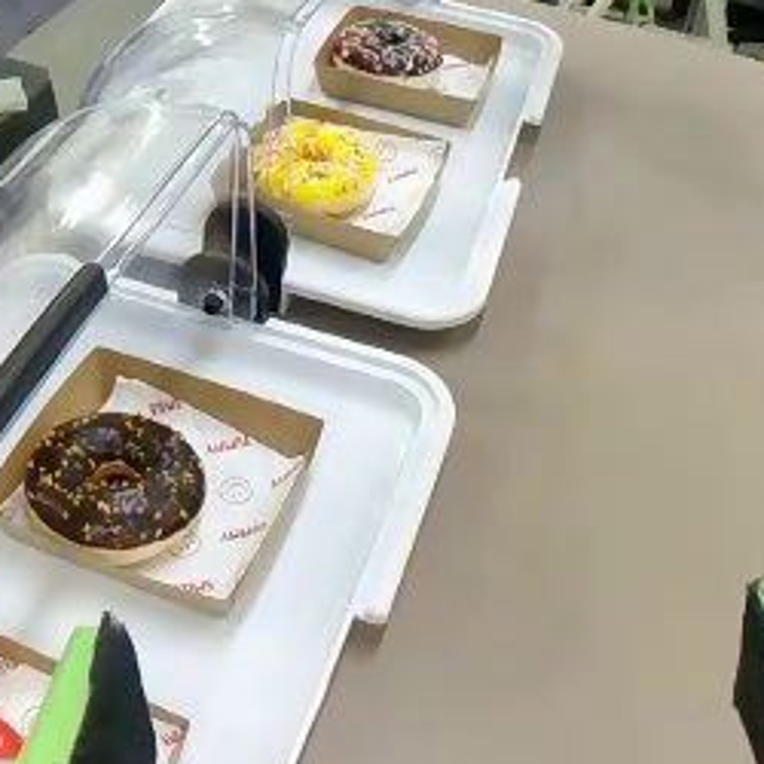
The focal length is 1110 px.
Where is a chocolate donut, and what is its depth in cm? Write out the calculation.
Position in the image: (111, 481)
Endpoints: (25, 467), (203, 497)
Apparent span = √((203 − 25)² + (497 − 467)²) = 181 px
Real span ≈ 9.3 cm
Distance = focal length × real span / apparent span = 1110 × 9.3 / 181 = 57.0 cm
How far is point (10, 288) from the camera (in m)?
0.410
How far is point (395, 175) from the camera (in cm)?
81.2
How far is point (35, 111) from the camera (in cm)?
179.1
